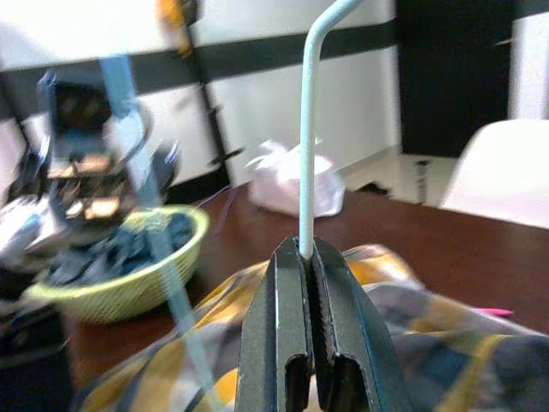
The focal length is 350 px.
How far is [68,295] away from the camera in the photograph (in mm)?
466

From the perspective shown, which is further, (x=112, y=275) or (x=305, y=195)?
(x=112, y=275)

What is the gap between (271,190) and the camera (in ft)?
2.634

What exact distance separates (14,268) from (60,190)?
12.3 centimetres

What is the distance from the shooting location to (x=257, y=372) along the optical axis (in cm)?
6.3

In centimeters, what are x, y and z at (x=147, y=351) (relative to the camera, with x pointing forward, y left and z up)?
(41.2, 14.9, -18.0)

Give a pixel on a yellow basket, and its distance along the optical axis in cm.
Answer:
(129, 279), 47.7 cm

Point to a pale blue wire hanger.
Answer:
(307, 129)

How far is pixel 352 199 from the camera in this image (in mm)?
837

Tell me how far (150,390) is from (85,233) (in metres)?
0.163

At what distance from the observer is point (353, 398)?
6.4 centimetres

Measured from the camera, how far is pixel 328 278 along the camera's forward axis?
0.082 metres

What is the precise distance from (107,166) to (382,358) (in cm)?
30.0

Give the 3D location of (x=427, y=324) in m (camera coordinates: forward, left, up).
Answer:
(0.352, -0.156, -0.127)

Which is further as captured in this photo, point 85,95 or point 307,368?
point 85,95

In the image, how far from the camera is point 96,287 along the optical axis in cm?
46.1

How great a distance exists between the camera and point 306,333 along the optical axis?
7.0 cm

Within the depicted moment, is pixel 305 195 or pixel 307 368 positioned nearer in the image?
pixel 307 368

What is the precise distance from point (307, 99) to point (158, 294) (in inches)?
20.50
